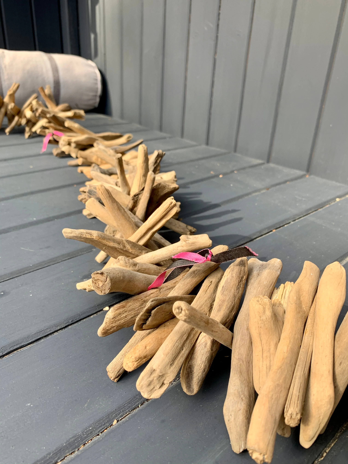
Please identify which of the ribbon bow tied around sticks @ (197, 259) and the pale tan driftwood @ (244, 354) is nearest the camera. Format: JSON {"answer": "pale tan driftwood"}
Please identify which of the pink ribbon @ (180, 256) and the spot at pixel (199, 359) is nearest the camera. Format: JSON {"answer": "spot at pixel (199, 359)"}
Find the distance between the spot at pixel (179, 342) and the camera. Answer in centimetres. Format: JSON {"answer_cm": 32.3}
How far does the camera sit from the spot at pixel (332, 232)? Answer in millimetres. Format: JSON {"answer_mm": 551}
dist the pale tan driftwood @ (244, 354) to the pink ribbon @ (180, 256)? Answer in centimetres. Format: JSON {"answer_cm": 10.6}
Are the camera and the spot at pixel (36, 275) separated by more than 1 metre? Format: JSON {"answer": false}
